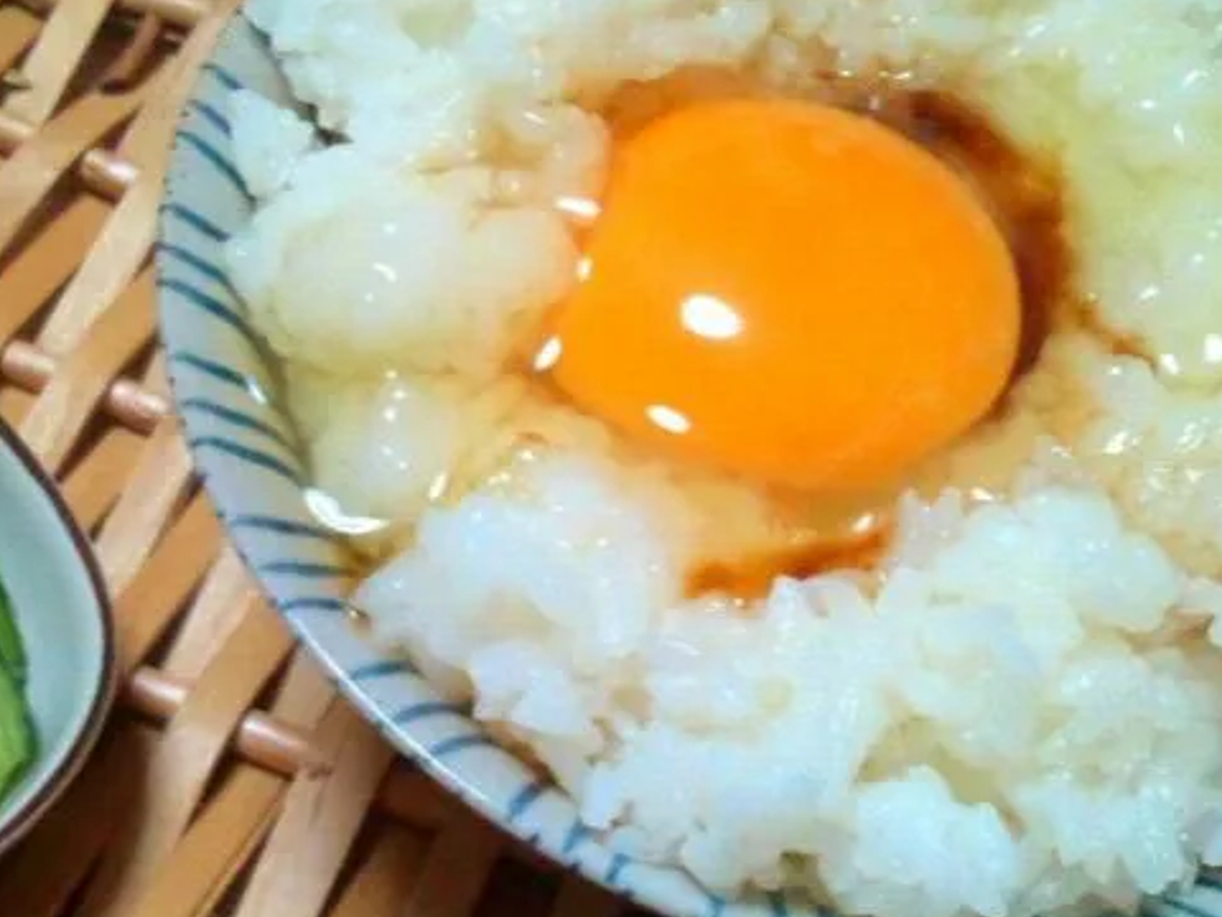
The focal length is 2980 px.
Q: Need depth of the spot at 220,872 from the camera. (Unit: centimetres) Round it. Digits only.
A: 30
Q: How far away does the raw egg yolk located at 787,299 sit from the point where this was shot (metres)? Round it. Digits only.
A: 0.30
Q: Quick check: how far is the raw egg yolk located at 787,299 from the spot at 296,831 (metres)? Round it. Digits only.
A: 0.07
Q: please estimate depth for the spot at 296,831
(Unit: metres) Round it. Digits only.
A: 0.30
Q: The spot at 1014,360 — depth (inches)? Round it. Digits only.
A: 12
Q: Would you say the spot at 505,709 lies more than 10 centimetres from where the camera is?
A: yes
